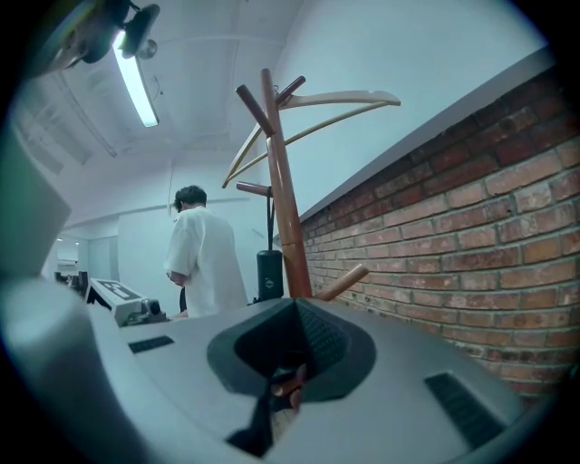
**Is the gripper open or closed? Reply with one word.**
Open

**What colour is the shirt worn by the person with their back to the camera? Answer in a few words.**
White

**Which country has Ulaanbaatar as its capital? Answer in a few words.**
Mongolia

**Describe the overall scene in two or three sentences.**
This is a wide-angle view of an indoor room with pale walls, a long ceiling light and a brick wall on the right. A wooden coat stand with a hanger on it rises near the middle, with a dark cylindrical object hanging from it by a strap. A dark-haired person stands to the left facing away, and part of a grey device fills the foreground.

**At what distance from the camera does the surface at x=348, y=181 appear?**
1.6 ft

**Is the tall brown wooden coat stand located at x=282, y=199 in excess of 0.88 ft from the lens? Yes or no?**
No

